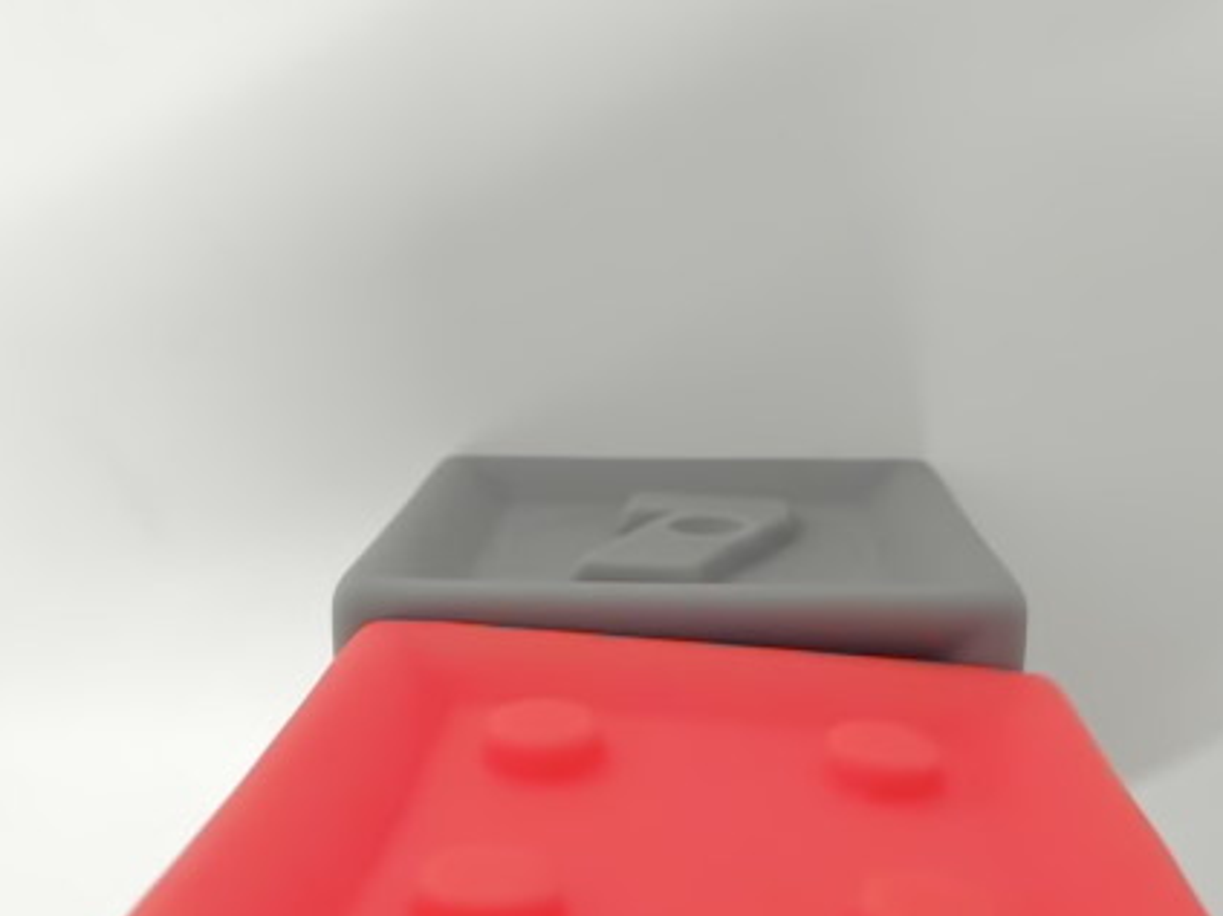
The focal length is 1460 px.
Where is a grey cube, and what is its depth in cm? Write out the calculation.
Pixel: (784, 553)
Edges: (373, 545), (1000, 564)
Apparent size = sqrt((1000 - 373)^2 + (564 - 545)^2) = 627 px
Real size: about 5.3 cm
Distance = focal length * real size / apparent size = 1460 * 5.3 / 627 = 12.3 cm
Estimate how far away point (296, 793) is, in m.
0.080
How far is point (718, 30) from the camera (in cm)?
14.9
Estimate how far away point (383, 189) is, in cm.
15.3
